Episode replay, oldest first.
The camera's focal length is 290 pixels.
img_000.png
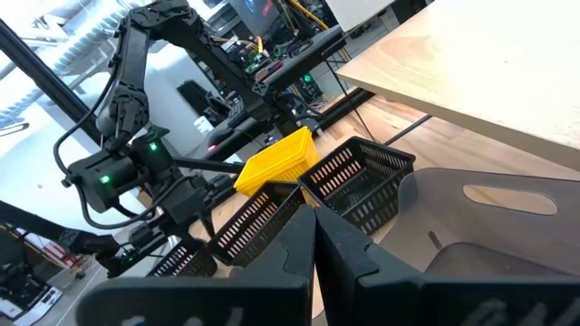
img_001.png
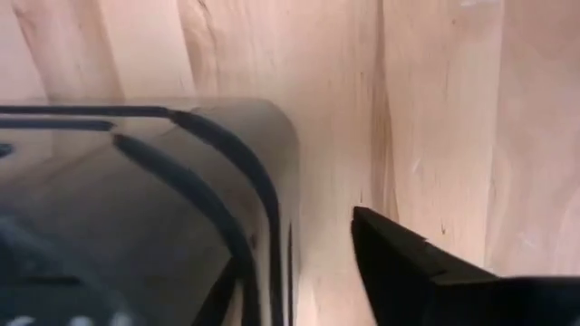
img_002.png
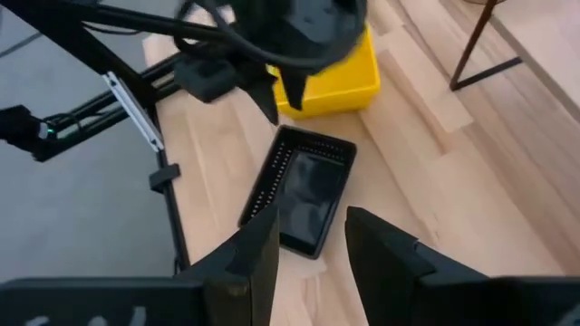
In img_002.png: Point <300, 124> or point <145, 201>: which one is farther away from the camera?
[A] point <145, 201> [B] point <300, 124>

A

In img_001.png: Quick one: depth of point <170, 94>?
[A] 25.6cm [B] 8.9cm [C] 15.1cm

C

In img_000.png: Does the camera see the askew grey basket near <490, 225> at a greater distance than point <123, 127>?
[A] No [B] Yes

A

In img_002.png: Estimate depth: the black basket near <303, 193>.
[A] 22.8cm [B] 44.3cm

B

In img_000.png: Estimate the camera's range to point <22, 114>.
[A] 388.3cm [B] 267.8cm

A

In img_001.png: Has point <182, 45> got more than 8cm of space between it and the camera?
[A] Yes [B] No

A

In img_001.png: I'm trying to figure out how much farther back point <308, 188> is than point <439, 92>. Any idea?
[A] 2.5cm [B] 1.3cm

A

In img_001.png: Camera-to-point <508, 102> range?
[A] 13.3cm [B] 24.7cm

A

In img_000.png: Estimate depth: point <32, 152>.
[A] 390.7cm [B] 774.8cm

A

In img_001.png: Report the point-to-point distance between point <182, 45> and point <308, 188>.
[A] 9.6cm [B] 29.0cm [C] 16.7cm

A

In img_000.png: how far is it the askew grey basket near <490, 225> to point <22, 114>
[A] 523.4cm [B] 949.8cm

A

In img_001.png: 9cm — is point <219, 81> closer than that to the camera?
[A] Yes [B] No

B

